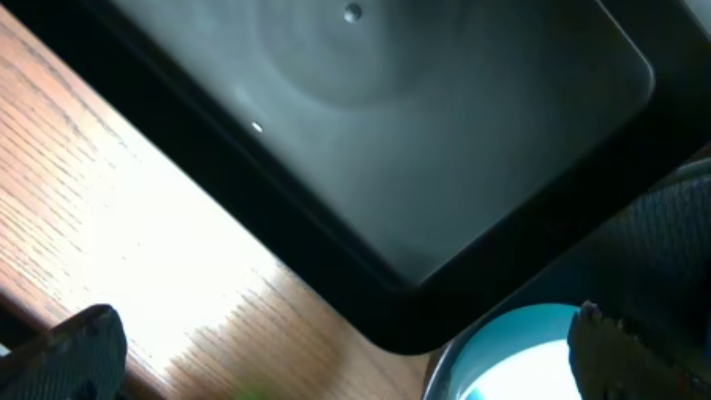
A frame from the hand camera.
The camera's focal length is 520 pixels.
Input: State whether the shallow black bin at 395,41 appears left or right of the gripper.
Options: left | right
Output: right
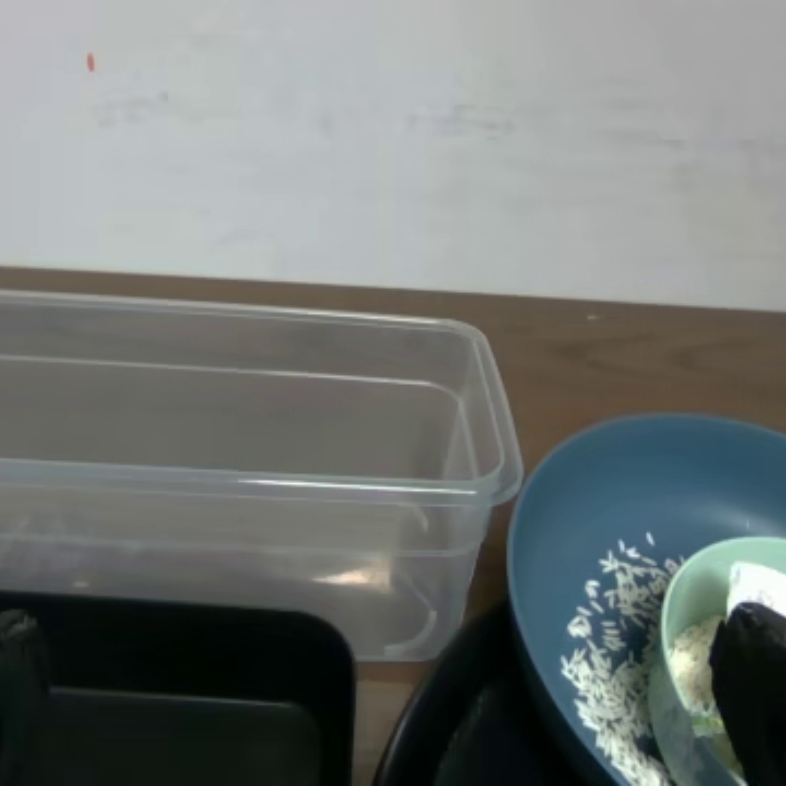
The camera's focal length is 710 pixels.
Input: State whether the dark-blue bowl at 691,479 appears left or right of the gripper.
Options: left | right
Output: right
